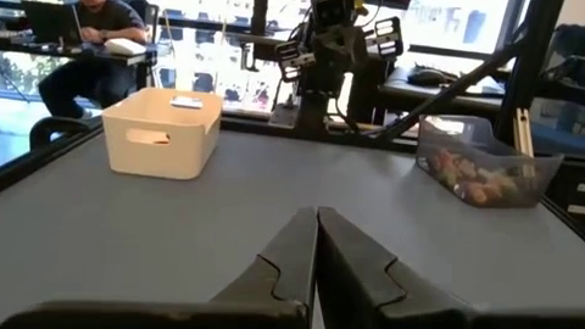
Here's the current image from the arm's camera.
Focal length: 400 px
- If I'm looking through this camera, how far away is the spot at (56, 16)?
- approx. 212.8 centimeters
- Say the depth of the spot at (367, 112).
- approx. 106.3 centimeters
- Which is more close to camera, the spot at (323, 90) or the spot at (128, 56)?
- the spot at (323, 90)
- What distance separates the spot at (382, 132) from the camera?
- approx. 75.9 centimeters
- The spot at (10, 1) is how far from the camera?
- approx. 245.4 centimeters
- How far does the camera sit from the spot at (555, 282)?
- approx. 42.1 centimeters
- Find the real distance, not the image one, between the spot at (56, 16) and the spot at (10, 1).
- approx. 65.0 centimeters
